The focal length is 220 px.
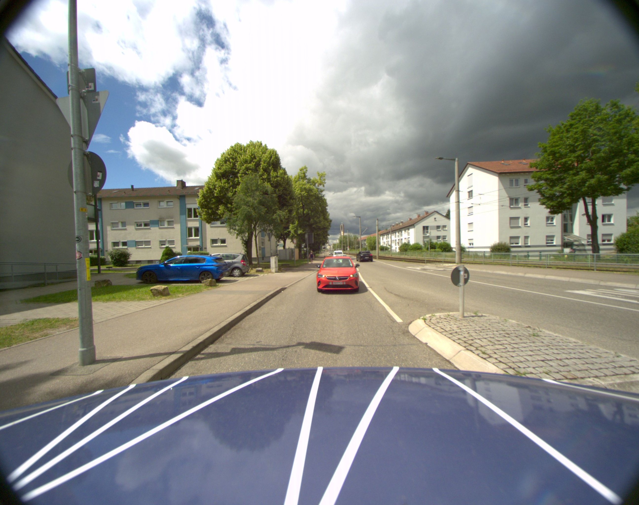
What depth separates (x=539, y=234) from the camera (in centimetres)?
3125

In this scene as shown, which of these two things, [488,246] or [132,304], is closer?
[132,304]

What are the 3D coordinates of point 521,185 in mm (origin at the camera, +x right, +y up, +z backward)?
(27896, 9634, -31268)

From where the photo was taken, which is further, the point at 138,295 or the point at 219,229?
the point at 219,229

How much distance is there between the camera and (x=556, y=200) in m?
21.0

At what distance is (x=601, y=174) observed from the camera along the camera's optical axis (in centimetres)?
1988

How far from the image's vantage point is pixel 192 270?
11176 millimetres

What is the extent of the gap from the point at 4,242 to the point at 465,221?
49977 mm

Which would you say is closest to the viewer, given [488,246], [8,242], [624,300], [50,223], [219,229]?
[624,300]

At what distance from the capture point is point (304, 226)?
41.2 meters

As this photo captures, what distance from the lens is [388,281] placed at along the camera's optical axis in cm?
1228

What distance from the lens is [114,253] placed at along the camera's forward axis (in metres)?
25.9

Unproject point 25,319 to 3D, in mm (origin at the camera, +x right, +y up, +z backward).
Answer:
(-7523, -1645, -5708)

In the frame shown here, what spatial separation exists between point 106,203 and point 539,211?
5940 cm

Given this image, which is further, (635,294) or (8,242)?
(8,242)

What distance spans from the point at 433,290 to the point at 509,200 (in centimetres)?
3227

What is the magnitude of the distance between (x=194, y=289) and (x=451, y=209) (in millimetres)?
47252

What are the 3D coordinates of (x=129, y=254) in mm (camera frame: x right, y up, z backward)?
(-22957, 49, -26921)

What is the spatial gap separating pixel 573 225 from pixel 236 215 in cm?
4509

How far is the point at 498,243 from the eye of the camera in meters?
29.8

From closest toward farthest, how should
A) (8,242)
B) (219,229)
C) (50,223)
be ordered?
(8,242) < (50,223) < (219,229)

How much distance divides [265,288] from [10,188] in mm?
13141

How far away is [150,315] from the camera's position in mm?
6012
